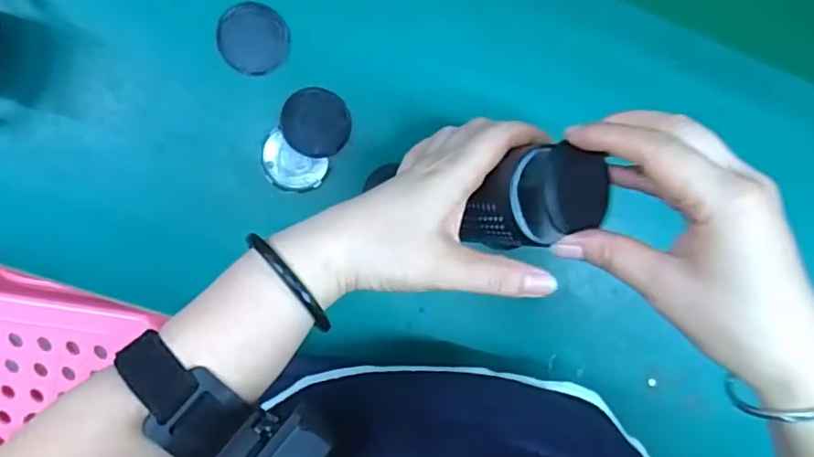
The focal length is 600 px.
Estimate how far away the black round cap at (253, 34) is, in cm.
44.1
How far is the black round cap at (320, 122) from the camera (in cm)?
45.0
